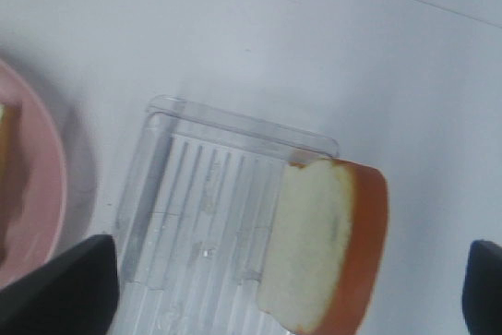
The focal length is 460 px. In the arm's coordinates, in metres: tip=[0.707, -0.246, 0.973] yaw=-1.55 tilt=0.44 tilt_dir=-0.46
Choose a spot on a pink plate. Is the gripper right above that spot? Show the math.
Pink plate: at (33, 184)
Spot straight below the gripper: (222, 199)
Gap right in the image ~ -0.126 m
Gap up in the image ~ 0.013 m
Image right, in the arm's axes = (cos(yaw), sin(yaw)) = (cos(-1.55), sin(-1.55)) = (0.021, -1.000)
Image up, in the arm's axes = (-sin(yaw), cos(yaw)) = (1.000, 0.021)
Move = gap right * image right + gap up * image up = -0.126 * (0.021, -1.000) + 0.013 * (1.000, 0.021) = (0.010, 0.126) m
Target = tip + move = (0.707, -0.246) + (0.010, 0.126) = (0.717, -0.120) m
Length of the move = sqrt(0.010**2 + 0.126**2) = 0.126 m
Lined up (within 0.02 m)? 0.126 >= 0.02, so no
